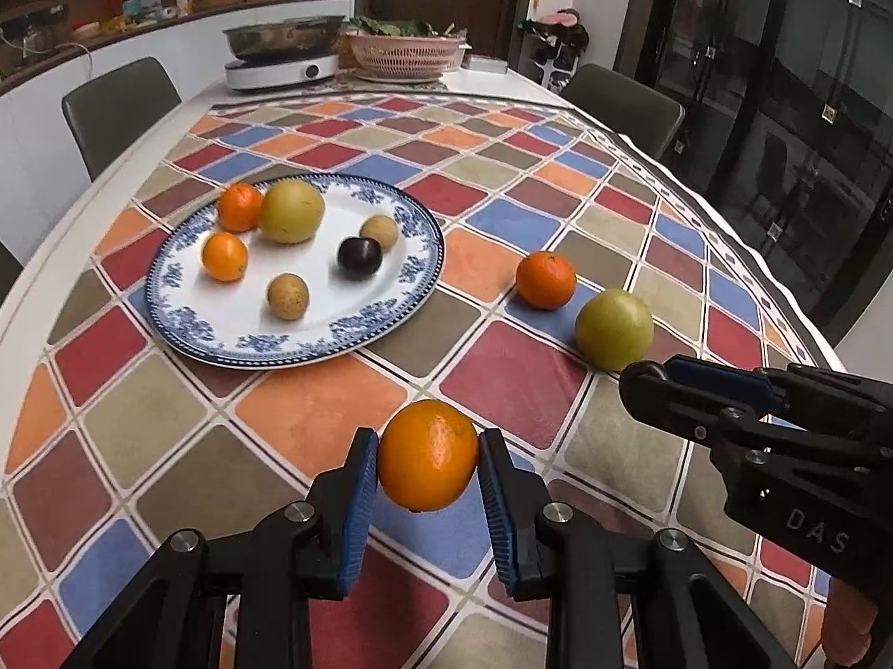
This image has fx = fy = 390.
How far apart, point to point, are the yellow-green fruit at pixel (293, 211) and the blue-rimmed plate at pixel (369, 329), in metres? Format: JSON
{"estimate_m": 0.108}
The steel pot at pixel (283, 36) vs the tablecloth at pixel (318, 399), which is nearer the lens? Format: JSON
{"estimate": "tablecloth"}
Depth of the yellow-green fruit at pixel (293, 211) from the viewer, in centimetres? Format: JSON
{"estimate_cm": 24.7}
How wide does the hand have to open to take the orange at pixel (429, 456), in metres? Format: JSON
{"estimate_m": 0.028}
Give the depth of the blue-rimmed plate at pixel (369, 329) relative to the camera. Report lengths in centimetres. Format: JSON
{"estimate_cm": 21.2}
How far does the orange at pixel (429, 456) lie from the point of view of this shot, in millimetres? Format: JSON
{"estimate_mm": 103}
